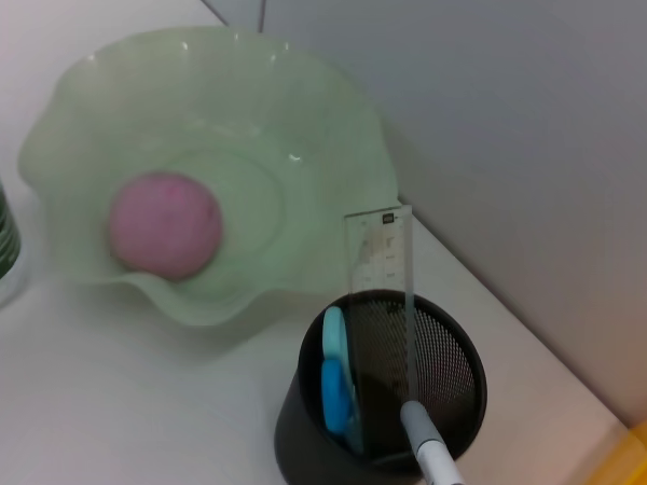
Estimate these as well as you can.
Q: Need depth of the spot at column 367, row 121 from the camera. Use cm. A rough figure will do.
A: About 42 centimetres.
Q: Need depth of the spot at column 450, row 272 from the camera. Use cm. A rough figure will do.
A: About 44 centimetres.
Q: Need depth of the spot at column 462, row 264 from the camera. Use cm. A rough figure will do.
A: About 44 centimetres.
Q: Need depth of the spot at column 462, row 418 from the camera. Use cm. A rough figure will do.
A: About 28 centimetres.
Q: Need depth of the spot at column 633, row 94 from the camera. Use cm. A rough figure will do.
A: About 29 centimetres.
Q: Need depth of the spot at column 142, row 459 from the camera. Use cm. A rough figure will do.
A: About 34 centimetres.
